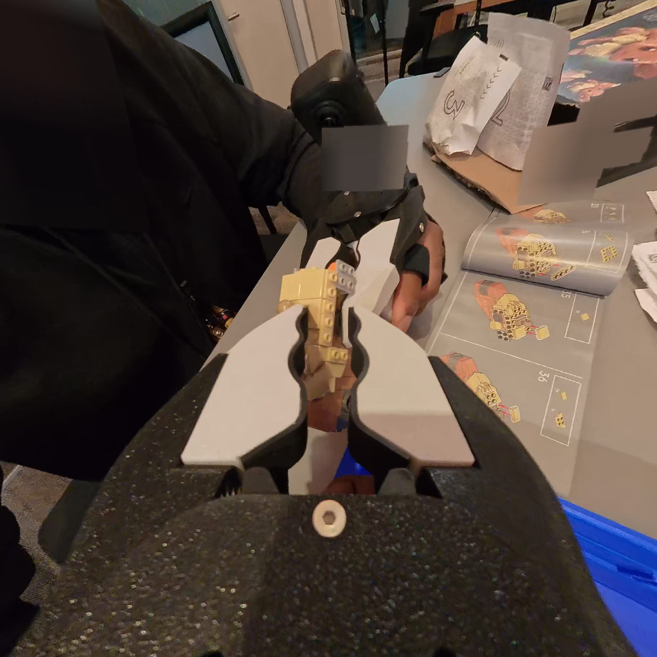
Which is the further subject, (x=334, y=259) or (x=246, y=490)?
(x=334, y=259)

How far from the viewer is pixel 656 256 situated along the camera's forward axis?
0.256 m

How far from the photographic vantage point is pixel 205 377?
0.085 m

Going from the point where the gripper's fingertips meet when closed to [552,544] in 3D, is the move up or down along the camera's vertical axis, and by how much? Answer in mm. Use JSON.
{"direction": "down", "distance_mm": 49}

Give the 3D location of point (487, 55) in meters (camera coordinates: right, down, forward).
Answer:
(0.216, -0.369, 0.373)

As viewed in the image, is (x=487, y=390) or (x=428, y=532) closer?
(x=428, y=532)

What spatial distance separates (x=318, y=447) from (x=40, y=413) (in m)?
0.245

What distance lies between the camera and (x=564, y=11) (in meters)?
2.582

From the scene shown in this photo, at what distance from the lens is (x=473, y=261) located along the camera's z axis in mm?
296

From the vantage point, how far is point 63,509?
391 mm

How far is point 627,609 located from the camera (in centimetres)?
15.6

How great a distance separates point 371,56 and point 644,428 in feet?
16.175

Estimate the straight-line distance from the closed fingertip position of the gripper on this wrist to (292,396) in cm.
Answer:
7.2

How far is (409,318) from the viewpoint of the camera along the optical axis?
0.188 meters

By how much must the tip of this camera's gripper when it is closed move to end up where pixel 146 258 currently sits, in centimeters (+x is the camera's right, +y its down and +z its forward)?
(-19.6, -6.6, 15.4)

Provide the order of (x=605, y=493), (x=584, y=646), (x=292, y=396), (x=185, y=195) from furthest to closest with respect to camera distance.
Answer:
(x=185, y=195) > (x=605, y=493) > (x=292, y=396) > (x=584, y=646)

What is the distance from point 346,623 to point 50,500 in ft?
5.572

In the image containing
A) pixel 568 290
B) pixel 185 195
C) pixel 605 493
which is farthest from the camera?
pixel 185 195

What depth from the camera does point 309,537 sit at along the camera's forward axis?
0.155ft

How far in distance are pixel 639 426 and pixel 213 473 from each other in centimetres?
29.2

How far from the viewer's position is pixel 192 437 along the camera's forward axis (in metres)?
0.067

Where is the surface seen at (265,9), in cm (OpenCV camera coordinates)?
(-51.5, -258.7, 223.7)

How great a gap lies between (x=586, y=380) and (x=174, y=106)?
1.535 ft

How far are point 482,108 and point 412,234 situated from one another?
0.359m

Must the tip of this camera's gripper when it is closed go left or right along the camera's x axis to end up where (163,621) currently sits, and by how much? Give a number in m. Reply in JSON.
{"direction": "left", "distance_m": 0.023}

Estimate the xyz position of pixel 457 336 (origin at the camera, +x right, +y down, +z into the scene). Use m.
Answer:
(0.128, 0.008, 0.273)

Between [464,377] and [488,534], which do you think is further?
[464,377]
